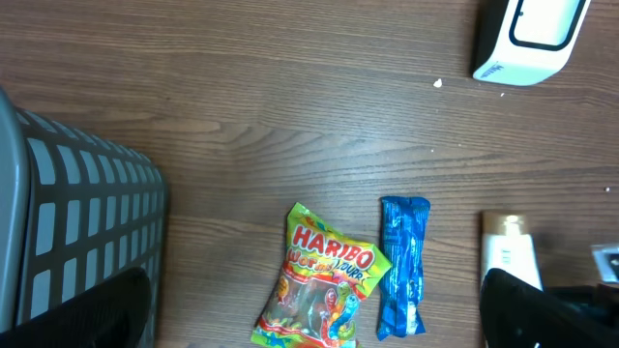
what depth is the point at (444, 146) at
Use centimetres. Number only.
41.5
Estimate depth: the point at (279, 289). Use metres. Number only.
0.379
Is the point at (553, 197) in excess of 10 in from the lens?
Yes.
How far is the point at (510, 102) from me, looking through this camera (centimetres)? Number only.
41.9
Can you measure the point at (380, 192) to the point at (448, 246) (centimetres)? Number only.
11.7
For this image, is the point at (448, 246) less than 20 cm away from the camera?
No.
